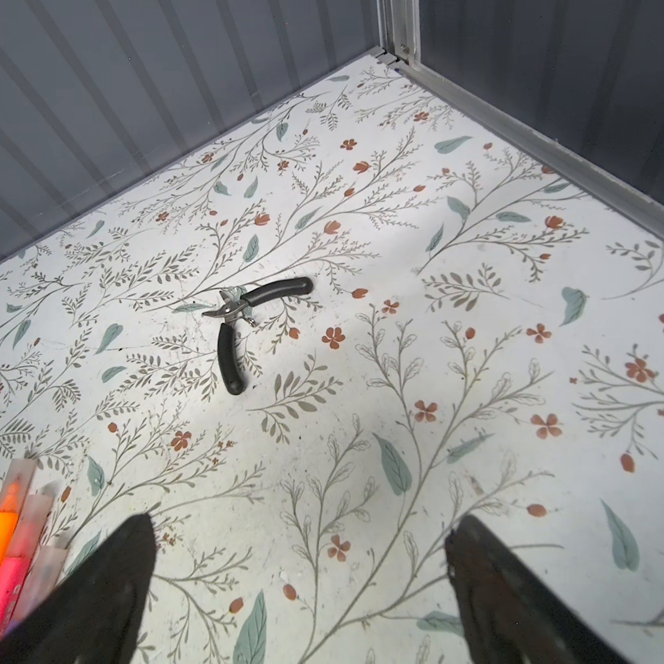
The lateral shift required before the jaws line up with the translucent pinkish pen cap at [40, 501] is 18.3 centimetres left.
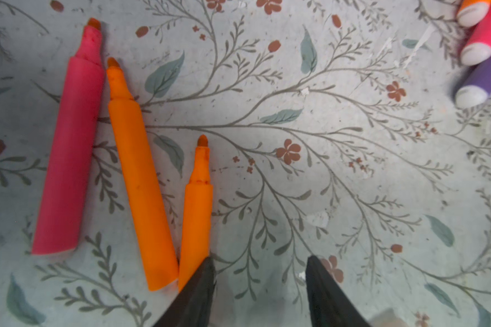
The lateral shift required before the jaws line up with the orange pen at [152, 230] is 5.3 centimetres left.
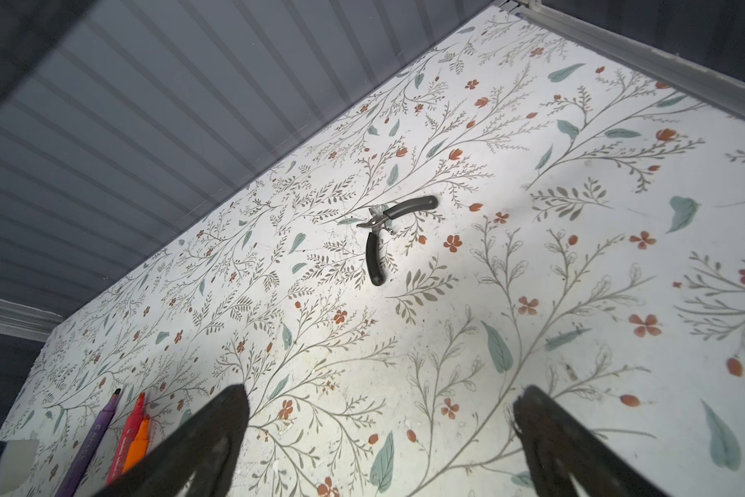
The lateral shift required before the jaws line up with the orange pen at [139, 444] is 27.7 centimetres left.
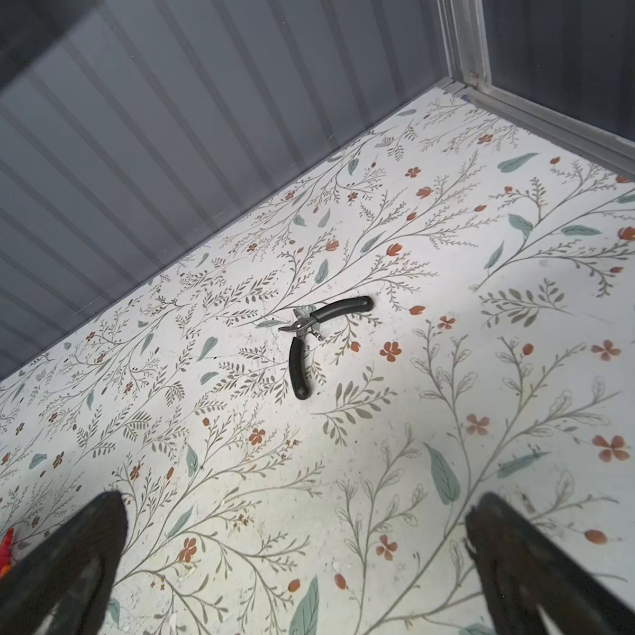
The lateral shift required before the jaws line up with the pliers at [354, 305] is 5.2 centimetres right.
